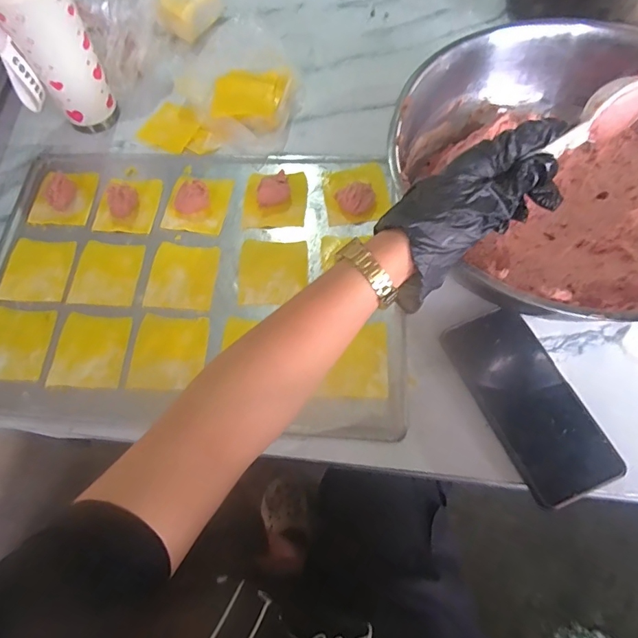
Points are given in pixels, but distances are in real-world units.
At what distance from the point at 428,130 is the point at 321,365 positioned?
301mm

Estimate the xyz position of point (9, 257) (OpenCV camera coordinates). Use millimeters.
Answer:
(-360, -70, 494)

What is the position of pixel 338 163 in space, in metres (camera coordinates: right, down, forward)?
(0.022, -0.189, 0.548)

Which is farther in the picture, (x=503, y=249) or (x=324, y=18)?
(x=324, y=18)

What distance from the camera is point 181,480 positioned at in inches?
10.42

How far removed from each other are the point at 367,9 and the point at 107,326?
59.5cm

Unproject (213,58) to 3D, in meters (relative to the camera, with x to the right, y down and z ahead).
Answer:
(-0.135, -0.329, 0.561)

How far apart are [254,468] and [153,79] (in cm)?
80.9

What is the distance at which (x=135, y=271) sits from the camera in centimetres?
48.6

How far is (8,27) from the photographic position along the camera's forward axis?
441mm

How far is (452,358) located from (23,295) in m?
0.459

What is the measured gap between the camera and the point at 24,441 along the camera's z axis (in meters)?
1.063

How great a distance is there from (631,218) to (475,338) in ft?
0.518

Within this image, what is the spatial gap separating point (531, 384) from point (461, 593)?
0.255m

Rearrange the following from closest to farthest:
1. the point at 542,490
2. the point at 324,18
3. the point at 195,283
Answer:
the point at 542,490 → the point at 195,283 → the point at 324,18

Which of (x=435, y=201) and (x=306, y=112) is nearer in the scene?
(x=435, y=201)

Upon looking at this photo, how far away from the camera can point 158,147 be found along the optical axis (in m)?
0.558

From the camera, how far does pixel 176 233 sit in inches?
19.83

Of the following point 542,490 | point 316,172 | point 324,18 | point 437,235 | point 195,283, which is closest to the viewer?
point 437,235

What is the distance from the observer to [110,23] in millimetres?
531

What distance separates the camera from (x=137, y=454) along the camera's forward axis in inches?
10.76

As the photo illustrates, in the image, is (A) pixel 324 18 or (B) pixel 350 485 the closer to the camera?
(B) pixel 350 485

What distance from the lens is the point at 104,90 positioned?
1.803 ft
